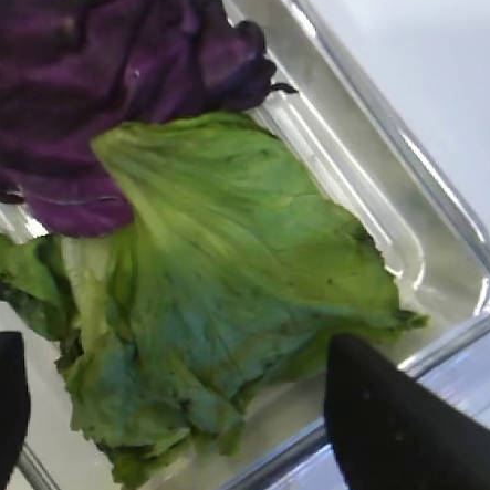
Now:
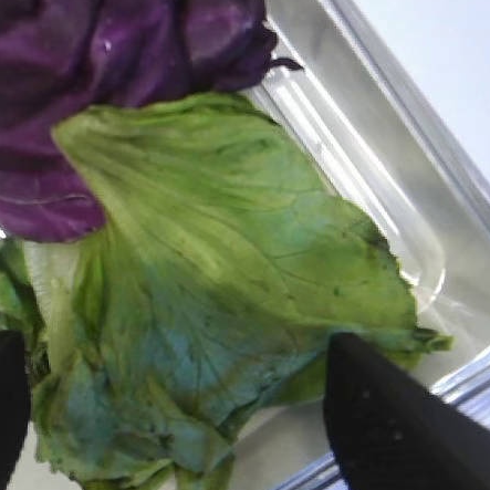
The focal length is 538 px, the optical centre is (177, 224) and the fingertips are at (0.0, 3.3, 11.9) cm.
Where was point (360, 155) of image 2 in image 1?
[348, 165]
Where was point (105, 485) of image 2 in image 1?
[130, 455]
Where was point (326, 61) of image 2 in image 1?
[317, 86]
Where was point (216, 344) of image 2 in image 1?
[227, 324]
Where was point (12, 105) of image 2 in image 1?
[58, 122]
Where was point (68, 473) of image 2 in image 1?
[99, 441]
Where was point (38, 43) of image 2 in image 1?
[81, 71]
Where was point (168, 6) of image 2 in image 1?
[186, 41]
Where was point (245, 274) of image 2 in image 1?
[251, 263]
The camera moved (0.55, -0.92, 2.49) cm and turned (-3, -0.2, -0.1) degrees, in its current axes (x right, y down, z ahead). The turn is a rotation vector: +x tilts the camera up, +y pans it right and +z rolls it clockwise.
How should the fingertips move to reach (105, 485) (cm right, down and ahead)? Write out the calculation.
In image 1: (130, 455)
Lens distortion: small
Corrected for the turn = (130, 455) rotated by (3, 0.2, 0.1) degrees = (132, 422)
Disparity in y = 422 - 485 = -63 px
Pixels from centre = 422 - 224 = 198 px
Depth = (focal length · move down - pixels from centre · move ahead) / disparity = (538 · (-0.92) - 198 · 2.49) / (-63) = (-494.96 - 493.02) / (-63) = -987.98 / (-63) = 15.7 cm
Right of the camera = (x - centre x) · depth / focal length = (105 - 177) · 15.7 / 538 = -2.1 cm
Down from the camera = (y - centre y) · depth / focal length = (485 - 224) · 15.7 / 538 = 7.6 cm
From the fingertips = (right, down, depth) - fingertips = (-2.1, 7.6, 15.7) - (0.0, 3.3, 11.9) = (-2.1, 4.3, 3.8) cm
Is that point where the fingertips would close? no
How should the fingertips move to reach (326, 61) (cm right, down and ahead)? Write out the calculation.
In image 1: (317, 86)
Lens distortion: small
Corrected for the turn = (317, 86) rotated by (3, 0.2, 0.1) degrees = (321, 56)
Disparity in x = 321 - 326 = -5 px, too small to triangulate
Estimated depth ≈ 15.8 cm
Right of the camera = (x - centre x) · depth / focal length = (326 - 177) · 15.8 / 538 = 4.4 cm
Down from the camera = (y - centre y) · depth / focal length = (61 - 224) · 15.8 / 538 = -4.8 cm
From the fingertips = (right, down, depth) - fingertips = (4.4, -4.8, 15.8) - (0.0, 3.3, 11.9) = (4.4, -8.1, 3.9) cm
Is that point where the fingertips would close? no
